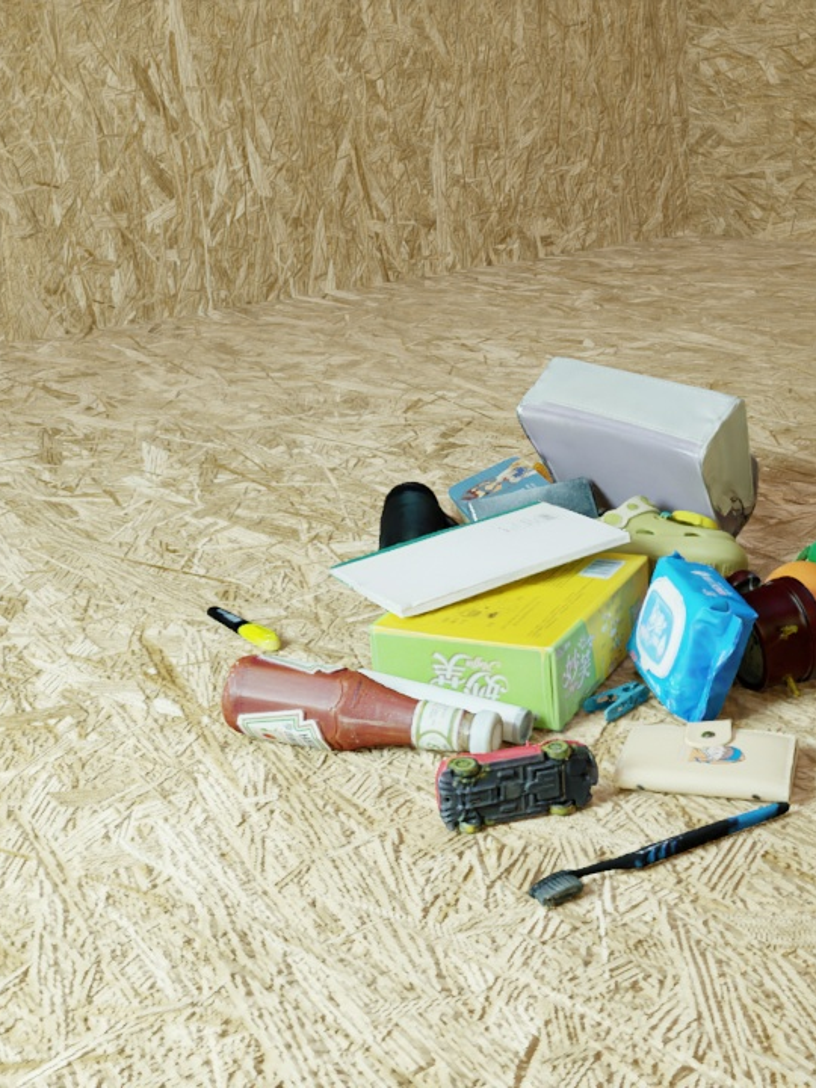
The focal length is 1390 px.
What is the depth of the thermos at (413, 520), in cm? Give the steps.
Edges: (379, 549), (457, 522)
Real size across the line of sight ≈ 7.9 cm
Size in pixels = √((457 - 379)² + (549 - 522)²) = 83 px
Depth = focal length · real size / size in pixels = 1390 · 7.9 / 83 = 132.3 cm
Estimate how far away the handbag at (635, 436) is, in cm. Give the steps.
Edges: (516, 413), (755, 468)
Real size across the line of sight ≈ 22.7 cm
Size in pixels = √((755 - 516)² + (468 - 413)²) = 245 px
Depth = focal length · real size / size in pixels = 1390 · 22.7 / 245 = 128.8 cm
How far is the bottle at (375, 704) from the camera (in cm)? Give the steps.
Edges: (222, 692), (502, 735)
Real size across the line of sight ≈ 20.4 cm
Size in pixels = √((502 - 222)² + (735 - 692)²) = 283 px
Depth = focal length · real size / size in pixels = 1390 · 20.4 / 283 = 100.2 cm
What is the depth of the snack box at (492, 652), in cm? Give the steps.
Edges: (370, 663), (648, 586)
Real size across the line of sight ≈ 23.1 cm
Size in pixels = √((648 - 370)² + (663 - 586)²) = 288 px
Depth = focal length · real size / size in pixels = 1390 · 23.1 / 288 = 111.5 cm
